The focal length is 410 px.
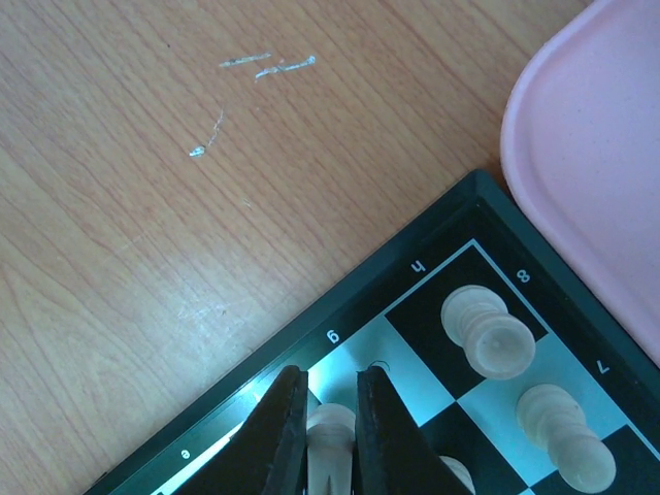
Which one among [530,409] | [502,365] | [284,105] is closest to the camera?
[502,365]

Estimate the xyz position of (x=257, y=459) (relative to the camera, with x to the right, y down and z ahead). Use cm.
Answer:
(-1.0, 2.8, 5.4)

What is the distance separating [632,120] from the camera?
0.114m

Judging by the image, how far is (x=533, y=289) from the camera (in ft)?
0.358

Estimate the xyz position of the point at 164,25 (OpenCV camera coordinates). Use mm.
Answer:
(-57, -76, 138)

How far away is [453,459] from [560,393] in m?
0.035

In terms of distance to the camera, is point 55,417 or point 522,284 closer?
point 522,284

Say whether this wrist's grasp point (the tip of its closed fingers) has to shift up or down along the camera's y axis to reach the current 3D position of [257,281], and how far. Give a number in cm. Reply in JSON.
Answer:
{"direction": "up", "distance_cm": 2.2}

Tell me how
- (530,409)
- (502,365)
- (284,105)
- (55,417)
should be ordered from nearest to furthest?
1. (502,365)
2. (530,409)
3. (284,105)
4. (55,417)

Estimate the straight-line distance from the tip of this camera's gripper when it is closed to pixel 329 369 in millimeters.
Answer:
24

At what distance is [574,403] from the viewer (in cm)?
10.4

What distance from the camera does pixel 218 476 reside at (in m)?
0.050

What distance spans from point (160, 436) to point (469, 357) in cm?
10.5

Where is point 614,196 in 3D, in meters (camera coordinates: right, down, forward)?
(0.083, -0.015, 0.116)

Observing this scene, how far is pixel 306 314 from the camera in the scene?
4.76 inches

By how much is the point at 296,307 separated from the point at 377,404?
71 mm

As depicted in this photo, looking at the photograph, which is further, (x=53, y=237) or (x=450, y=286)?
(x=53, y=237)

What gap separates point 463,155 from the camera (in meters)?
0.125

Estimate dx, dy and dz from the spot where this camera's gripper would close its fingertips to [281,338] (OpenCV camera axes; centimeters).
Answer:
(-1.6, -0.6, 2.7)

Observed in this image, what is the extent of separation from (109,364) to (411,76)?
5.83 inches

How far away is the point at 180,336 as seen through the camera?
0.477ft

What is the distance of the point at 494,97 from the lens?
0.122 metres

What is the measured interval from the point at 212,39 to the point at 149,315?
0.099 meters

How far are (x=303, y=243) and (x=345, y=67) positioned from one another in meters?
0.059

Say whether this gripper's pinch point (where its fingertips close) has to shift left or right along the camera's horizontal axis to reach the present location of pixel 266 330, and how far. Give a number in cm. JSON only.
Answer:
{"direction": "left", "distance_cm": 2.3}

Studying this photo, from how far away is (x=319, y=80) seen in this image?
13.1 cm

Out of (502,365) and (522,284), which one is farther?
(522,284)
